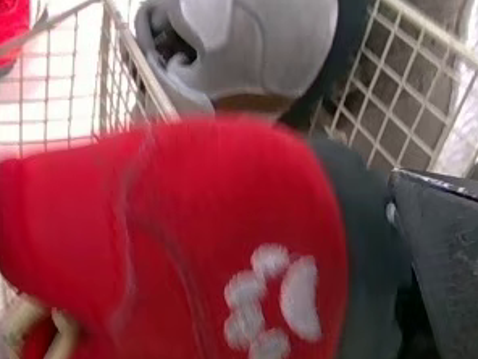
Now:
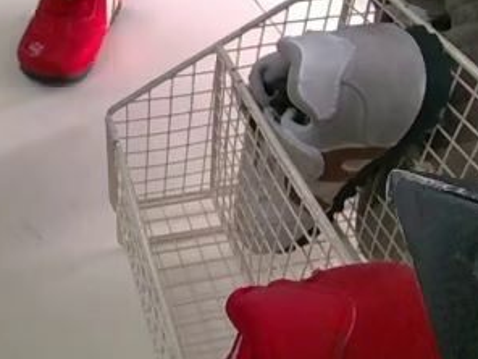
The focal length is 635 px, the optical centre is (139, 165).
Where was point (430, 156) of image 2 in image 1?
[343, 117]
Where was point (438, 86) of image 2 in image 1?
[352, 24]
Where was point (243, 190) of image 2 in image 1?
hidden
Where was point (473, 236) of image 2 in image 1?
on the gripper
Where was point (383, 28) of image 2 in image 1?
out of view
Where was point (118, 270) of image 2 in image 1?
out of view
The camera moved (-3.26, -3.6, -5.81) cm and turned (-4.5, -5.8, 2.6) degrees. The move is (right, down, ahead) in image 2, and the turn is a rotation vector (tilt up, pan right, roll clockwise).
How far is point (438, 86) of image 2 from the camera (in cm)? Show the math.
Same point in image 1: (352, 24)
Lens distortion: small
With the camera's turn undone = (352, 24) rotated by (4.5, 5.8, -2.6) degrees = (424, -48)
Shift in y = -48 - 86 = -134 px
Pixels from centre = -48 - 165 = -213 px
Depth = (focal length · move down - pixels from centre · move ahead) / shift = (635 · (-3.6) - (-213) · (-5.81)) / (-134) = (-2286 - 1237.53) / (-134) = -3523.53 / (-134) = 26.3 cm
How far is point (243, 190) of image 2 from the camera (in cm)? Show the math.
Same point in image 1: hidden, so can't triangulate
Estimated depth ≈ 34.4 cm
